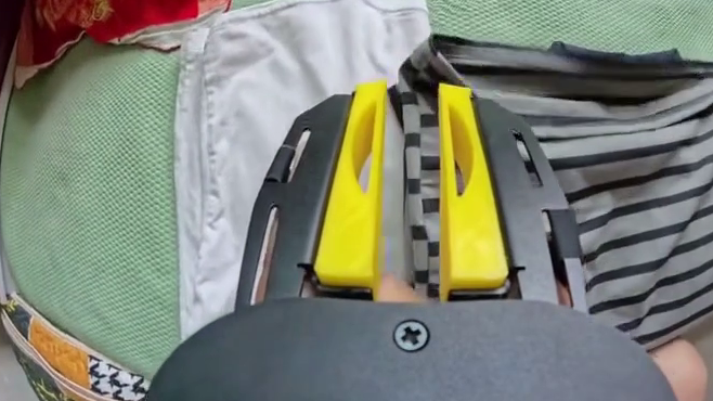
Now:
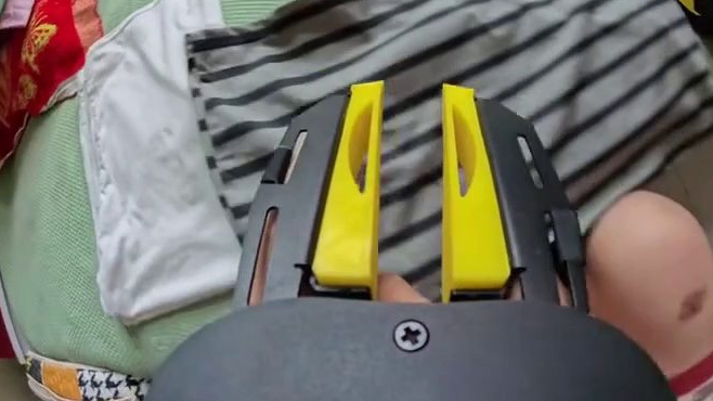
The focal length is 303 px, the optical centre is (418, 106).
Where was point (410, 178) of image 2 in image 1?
hidden
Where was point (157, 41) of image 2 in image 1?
[337, 63]
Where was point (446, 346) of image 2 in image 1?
on the gripper
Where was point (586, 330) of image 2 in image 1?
on the gripper
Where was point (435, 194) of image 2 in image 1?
hidden
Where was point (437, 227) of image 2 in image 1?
hidden
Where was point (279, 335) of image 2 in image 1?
on the gripper
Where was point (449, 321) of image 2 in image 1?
on the gripper
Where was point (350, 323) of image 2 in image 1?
on the gripper
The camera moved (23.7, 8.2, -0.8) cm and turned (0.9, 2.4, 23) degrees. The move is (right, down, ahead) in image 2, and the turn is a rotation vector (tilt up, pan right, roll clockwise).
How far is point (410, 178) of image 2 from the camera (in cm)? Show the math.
In image 1: hidden, so can't triangulate
Depth by eye ≈ 26.9 cm
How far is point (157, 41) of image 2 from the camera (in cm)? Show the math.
In image 1: (337, 63)
Lens distortion: too large to triangulate
Depth by eye ≈ 30.3 cm
